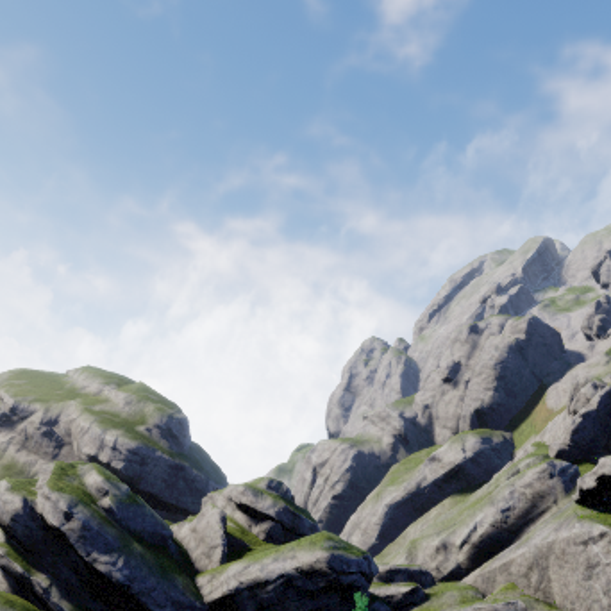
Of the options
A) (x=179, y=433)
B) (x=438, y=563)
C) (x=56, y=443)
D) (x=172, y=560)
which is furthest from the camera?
(x=179, y=433)

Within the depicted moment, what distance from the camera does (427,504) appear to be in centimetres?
7379

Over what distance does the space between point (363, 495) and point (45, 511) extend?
167ft

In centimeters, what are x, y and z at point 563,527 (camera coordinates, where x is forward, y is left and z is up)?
(4311, -1770, -1576)

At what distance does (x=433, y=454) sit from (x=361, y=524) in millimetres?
12713

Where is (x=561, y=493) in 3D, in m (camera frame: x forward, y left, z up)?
(56.36, -22.94, -17.45)

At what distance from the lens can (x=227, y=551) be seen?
4409 centimetres

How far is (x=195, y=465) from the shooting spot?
2702 inches

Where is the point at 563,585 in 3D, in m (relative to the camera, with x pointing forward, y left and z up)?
(40.51, -16.67, -18.64)

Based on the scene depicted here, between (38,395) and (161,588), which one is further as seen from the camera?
(38,395)

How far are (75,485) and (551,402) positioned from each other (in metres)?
64.3

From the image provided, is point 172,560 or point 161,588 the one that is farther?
point 172,560

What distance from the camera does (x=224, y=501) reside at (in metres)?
51.4

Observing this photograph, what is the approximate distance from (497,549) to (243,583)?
86.2 feet

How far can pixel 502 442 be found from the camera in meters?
78.8

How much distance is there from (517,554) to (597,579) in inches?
290

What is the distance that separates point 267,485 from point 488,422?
4313cm

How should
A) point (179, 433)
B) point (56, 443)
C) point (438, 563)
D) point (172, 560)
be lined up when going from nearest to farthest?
point (172, 560), point (438, 563), point (56, 443), point (179, 433)

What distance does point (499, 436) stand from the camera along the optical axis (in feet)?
262

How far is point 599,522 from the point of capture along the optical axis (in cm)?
4118

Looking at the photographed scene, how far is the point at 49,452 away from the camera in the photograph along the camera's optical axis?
65.1 m

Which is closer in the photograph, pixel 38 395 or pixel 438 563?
pixel 438 563

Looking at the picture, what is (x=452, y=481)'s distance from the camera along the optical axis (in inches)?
2940
